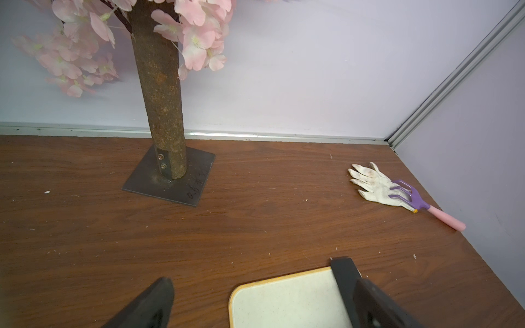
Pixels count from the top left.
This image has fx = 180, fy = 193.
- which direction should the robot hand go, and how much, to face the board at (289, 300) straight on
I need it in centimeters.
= right 4, then down 22
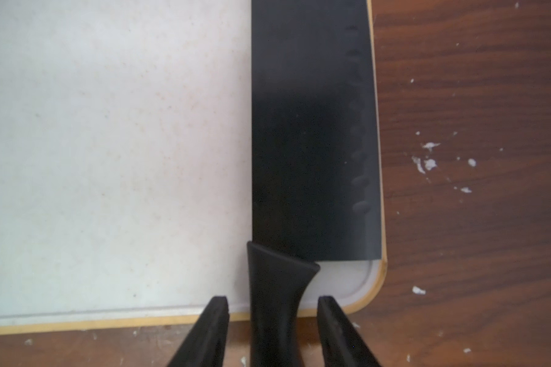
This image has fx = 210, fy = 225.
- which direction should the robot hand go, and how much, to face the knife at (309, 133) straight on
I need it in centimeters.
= right 2, then up 6
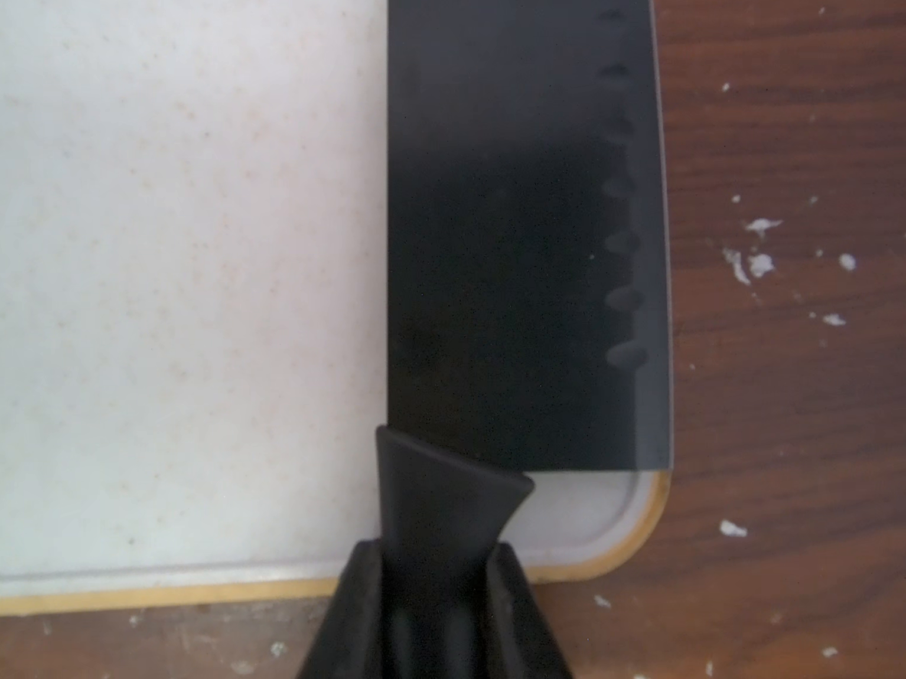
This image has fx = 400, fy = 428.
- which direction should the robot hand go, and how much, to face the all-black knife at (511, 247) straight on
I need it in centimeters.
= right 2, then up 6
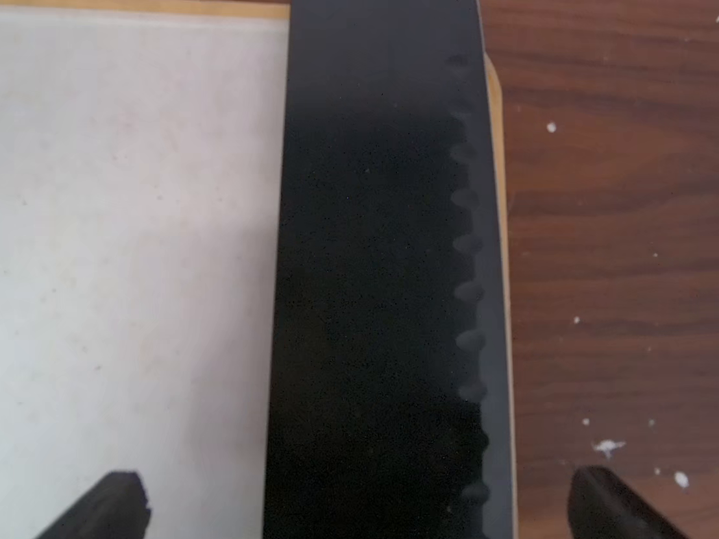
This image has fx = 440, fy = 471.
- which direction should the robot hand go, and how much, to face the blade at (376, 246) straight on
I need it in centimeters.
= right 1, then up 3
